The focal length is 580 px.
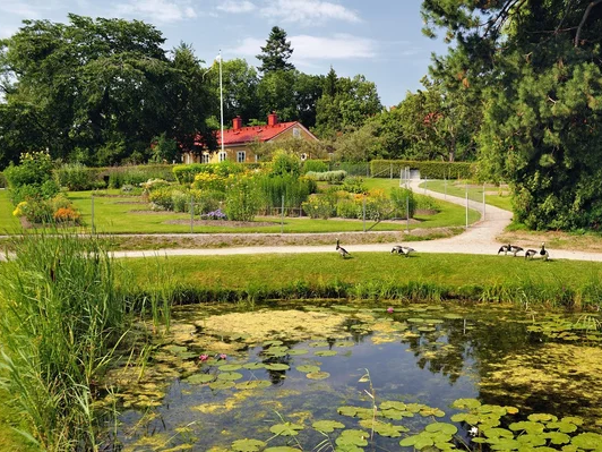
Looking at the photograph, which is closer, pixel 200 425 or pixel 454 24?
pixel 200 425

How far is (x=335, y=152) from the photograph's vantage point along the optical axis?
5288 centimetres

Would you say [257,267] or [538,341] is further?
[257,267]

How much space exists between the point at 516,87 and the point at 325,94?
55.7 m

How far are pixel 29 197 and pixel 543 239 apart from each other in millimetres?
16680

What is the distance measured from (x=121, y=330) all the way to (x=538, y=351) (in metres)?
5.95

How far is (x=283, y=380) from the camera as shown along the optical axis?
286 inches

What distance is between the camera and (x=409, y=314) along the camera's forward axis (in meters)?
10.5

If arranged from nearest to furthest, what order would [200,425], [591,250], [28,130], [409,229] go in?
[200,425]
[591,250]
[409,229]
[28,130]

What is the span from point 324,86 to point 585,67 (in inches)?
2271

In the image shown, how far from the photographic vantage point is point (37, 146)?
48284 mm

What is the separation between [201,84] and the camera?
55620 millimetres

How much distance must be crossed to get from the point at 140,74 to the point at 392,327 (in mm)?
43894

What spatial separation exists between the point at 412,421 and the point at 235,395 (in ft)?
6.65

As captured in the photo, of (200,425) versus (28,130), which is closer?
(200,425)

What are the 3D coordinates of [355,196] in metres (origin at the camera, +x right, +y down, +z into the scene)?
(2.26, -1.21, 23.99)

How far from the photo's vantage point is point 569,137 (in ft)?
54.9

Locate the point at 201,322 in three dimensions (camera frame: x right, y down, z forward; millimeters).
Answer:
(-1682, 1635, 9968)

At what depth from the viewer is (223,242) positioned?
1598 cm

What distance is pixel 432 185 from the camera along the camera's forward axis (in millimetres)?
39443

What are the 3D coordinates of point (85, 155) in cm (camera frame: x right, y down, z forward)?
(-1718, -559, 4694)

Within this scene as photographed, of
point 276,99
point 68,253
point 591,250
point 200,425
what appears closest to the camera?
point 200,425

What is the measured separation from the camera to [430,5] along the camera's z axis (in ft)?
56.1
